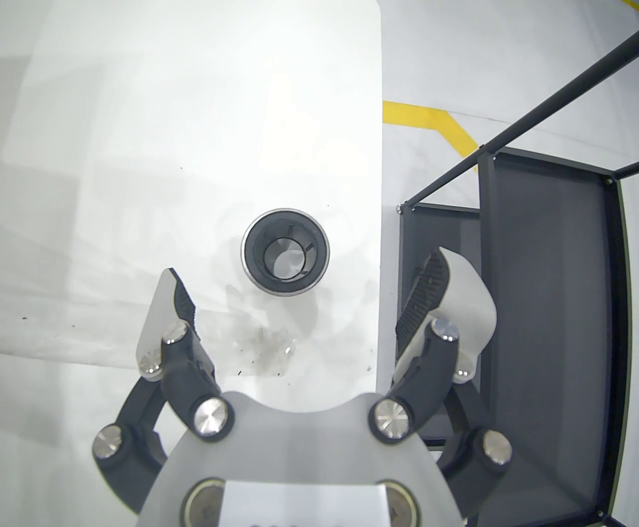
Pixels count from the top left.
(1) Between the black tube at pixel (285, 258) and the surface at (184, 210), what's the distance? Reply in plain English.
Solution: The real-world distance between the black tube at pixel (285, 258) and the surface at (184, 210) is approximately 9.5 cm.
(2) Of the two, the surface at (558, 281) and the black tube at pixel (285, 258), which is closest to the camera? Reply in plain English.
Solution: The nearer to the camera, of the surface at (558, 281) and the black tube at pixel (285, 258), is the black tube at pixel (285, 258).
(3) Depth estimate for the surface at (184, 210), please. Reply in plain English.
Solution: The camera depth at the surface at (184, 210) is 20.2 cm.
